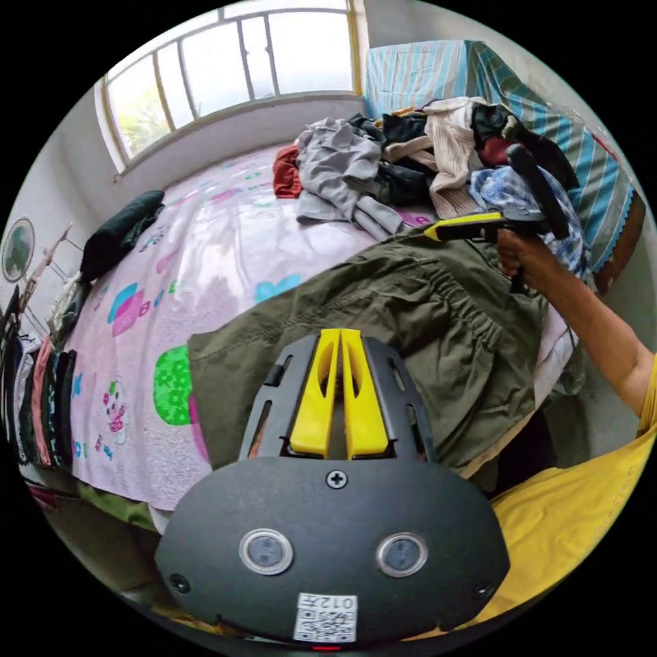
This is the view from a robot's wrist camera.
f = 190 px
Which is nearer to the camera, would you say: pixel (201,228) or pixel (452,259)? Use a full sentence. Comparing pixel (201,228) with pixel (452,259), the nearer to the camera is pixel (452,259).
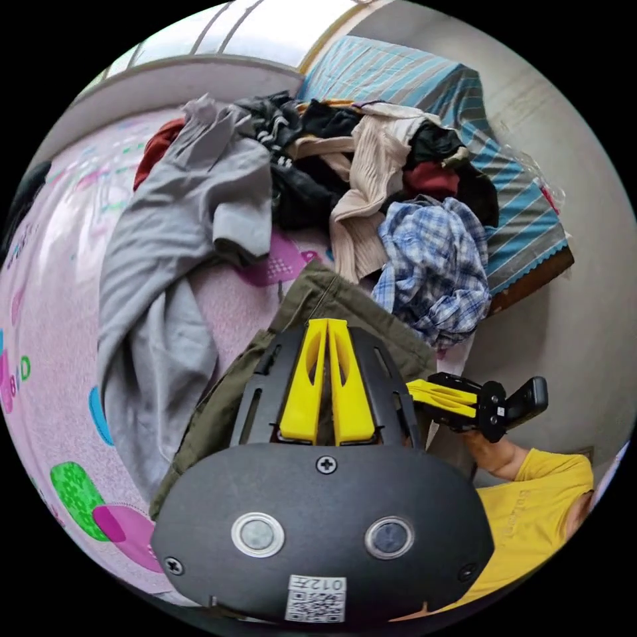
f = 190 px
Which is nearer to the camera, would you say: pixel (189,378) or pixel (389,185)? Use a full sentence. Comparing pixel (189,378) with pixel (389,185), the nearer to the camera is pixel (189,378).
